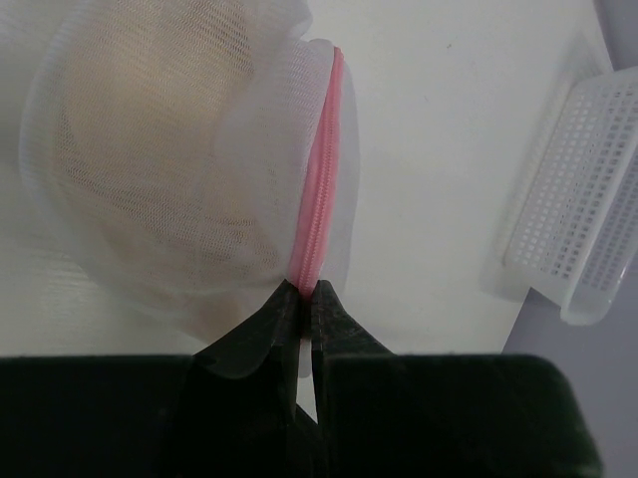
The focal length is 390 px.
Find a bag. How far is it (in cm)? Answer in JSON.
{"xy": [189, 134], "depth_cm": 21.6}
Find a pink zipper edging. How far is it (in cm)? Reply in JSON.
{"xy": [320, 188], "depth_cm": 12.1}
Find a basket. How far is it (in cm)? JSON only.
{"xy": [572, 248], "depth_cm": 47.4}
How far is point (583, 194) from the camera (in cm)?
47.8
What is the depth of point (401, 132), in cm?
33.7
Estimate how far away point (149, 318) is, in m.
0.242
